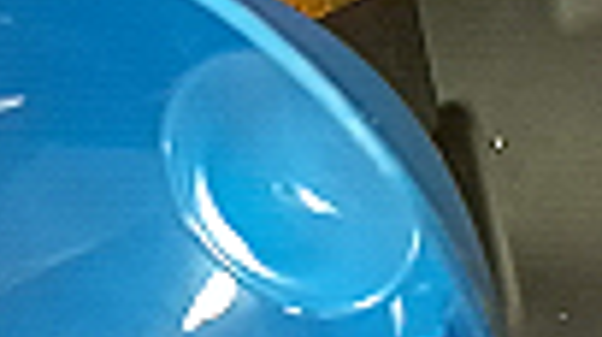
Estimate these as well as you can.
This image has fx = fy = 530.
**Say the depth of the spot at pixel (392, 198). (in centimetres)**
about 15.8 centimetres

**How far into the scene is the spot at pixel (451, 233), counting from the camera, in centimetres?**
about 10.0 centimetres

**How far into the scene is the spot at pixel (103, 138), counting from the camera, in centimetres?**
about 18.6 centimetres

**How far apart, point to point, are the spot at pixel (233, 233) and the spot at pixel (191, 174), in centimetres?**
about 2.6 centimetres

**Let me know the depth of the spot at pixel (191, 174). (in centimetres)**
about 19.6 centimetres

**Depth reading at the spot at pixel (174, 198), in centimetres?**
about 20.1 centimetres

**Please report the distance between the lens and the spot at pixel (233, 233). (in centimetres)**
about 20.0 centimetres

